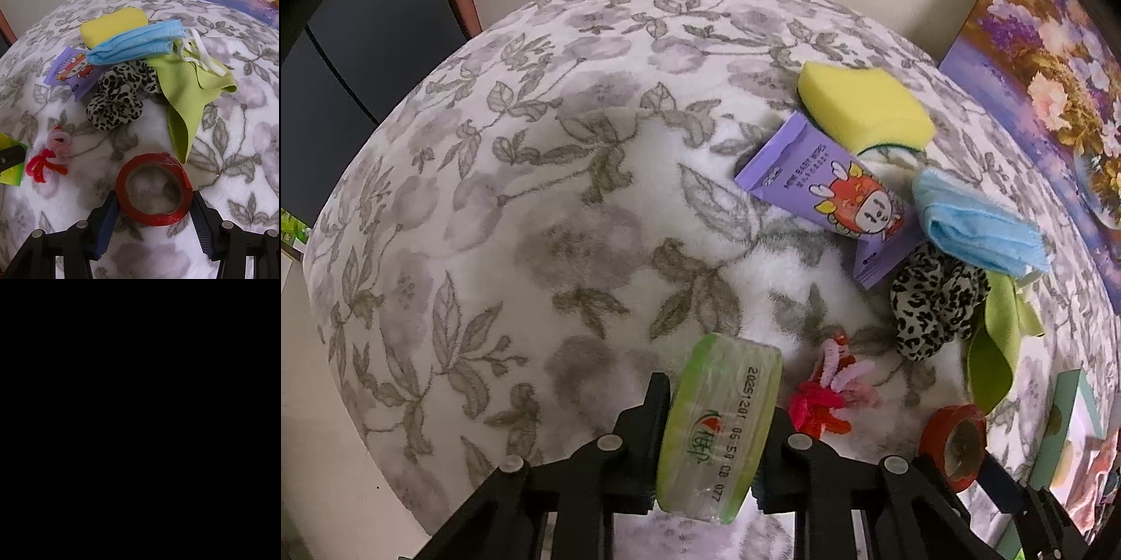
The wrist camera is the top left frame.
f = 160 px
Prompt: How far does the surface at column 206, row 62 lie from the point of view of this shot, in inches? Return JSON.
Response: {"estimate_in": 4.7}

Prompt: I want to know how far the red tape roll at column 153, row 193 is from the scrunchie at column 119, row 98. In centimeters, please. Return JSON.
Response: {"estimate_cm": 8.1}

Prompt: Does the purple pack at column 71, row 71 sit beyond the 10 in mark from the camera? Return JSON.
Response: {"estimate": false}

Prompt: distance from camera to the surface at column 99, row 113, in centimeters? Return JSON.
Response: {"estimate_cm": 13.5}

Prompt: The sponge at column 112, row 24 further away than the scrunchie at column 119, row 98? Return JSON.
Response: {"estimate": true}

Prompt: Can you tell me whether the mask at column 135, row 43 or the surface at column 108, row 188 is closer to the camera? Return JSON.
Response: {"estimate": "mask at column 135, row 43"}

